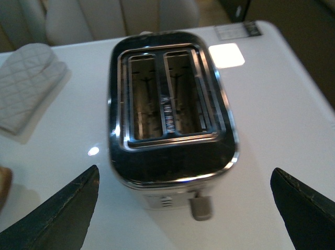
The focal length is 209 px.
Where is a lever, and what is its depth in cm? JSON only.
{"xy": [200, 208], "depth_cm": 24.9}
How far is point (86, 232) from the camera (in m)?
0.089
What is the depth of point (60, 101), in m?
0.514
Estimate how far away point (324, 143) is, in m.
0.447
